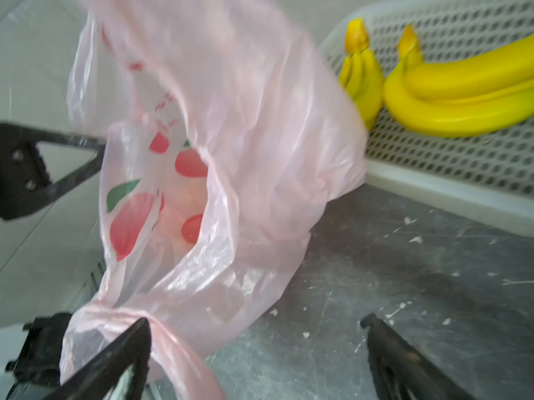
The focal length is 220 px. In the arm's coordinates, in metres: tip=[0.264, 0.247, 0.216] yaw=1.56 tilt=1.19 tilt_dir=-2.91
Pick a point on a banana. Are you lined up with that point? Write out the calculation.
Banana: at (493, 71)
Where the gripper would land if lowered straight down: (361, 363)
Offset right in the image: about 0.192 m
Offset up in the image: about 0.206 m
Image right, in the arm's axes = (cos(yaw), sin(yaw)) = (cos(1.56), sin(1.56)) = (0.011, 1.000)
Image up, in the arm's axes = (-sin(yaw), cos(yaw)) = (-1.000, 0.011)
Move = offset right * image right + offset up * image up = 0.192 * (0.011, 1.000) + 0.206 * (-1.000, 0.011) = (-0.204, 0.194) m
Goal = tip + move = (0.264, 0.247) + (-0.204, 0.194) = (0.060, 0.441) m
Length of the move = sqrt((-0.204)^2 + 0.194^2) = 0.282 m
Lined up (within 0.02 m)? 0.282 >= 0.02, so no
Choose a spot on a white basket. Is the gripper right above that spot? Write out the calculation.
White basket: at (513, 178)
Where the gripper would land if lowered straight down: (361, 363)
Offset right in the image: about 0.193 m
Offset up in the image: about 0.147 m
Image right, in the arm's axes = (cos(yaw), sin(yaw)) = (cos(1.56), sin(1.56)) = (0.011, 1.000)
Image up, in the arm's axes = (-sin(yaw), cos(yaw)) = (-1.000, 0.011)
Move = offset right * image right + offset up * image up = 0.193 * (0.011, 1.000) + 0.147 * (-1.000, 0.011) = (-0.145, 0.195) m
Goal = tip + move = (0.264, 0.247) + (-0.145, 0.195) = (0.119, 0.442) m
Length of the move = sqrt((-0.145)^2 + 0.195^2) = 0.243 m
Lined up (within 0.02 m)? 0.243 >= 0.02, so no
